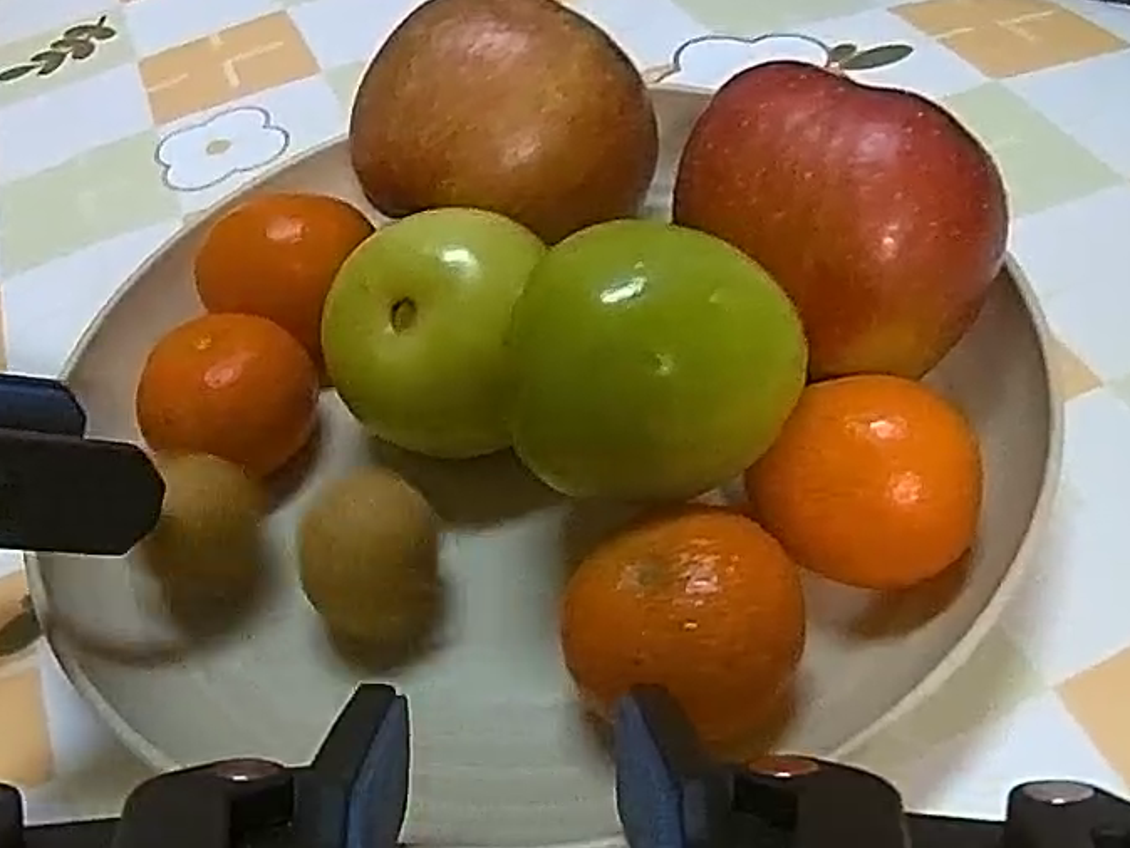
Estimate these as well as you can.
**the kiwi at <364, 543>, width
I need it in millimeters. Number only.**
24

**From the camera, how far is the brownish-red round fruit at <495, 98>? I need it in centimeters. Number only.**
24.4

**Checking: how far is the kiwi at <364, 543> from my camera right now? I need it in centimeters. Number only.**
20.7

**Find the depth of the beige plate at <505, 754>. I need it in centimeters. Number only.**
20.0

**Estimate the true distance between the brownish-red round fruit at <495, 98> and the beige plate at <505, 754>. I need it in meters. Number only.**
0.126

